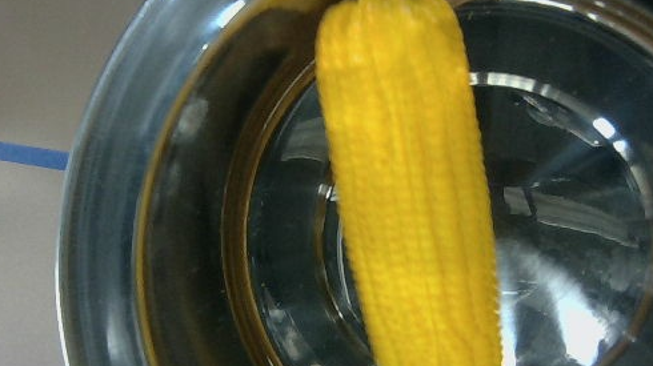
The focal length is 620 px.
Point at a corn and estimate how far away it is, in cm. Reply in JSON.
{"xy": [392, 61], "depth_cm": 19.6}
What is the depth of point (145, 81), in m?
0.182
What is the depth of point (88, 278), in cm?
18.4
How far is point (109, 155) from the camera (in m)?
0.183
